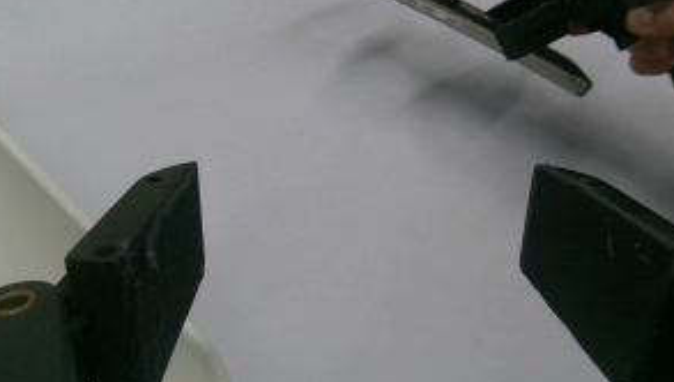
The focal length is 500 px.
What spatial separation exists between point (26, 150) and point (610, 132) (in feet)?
1.42

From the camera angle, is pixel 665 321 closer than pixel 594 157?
Yes

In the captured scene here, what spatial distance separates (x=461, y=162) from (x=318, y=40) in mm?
149

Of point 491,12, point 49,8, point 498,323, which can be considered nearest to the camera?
point 498,323

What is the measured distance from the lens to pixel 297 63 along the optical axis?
0.37 m

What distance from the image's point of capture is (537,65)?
331mm

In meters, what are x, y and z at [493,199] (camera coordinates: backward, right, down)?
(-0.340, 0.104, 0.005)

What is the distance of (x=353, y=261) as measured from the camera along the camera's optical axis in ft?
0.90

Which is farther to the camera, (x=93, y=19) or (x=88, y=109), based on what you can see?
(x=93, y=19)

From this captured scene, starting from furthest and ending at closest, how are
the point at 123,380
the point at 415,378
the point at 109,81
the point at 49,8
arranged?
1. the point at 49,8
2. the point at 109,81
3. the point at 415,378
4. the point at 123,380

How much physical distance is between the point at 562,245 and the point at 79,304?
0.08 metres

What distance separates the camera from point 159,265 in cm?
7.7

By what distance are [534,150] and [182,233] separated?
1.148ft

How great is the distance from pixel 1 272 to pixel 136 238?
0.19 metres

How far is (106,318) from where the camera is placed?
0.07 metres

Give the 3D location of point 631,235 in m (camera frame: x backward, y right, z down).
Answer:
(-0.078, 0.045, 0.007)

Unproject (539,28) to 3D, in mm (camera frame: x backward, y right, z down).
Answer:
(-311, 124, -99)

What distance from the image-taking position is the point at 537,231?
0.10 metres

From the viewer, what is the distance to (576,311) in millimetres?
91

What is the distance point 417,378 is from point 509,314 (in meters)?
0.07

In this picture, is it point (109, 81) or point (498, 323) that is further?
point (109, 81)

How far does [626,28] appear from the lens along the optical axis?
31.5 centimetres

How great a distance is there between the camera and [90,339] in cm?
6.8
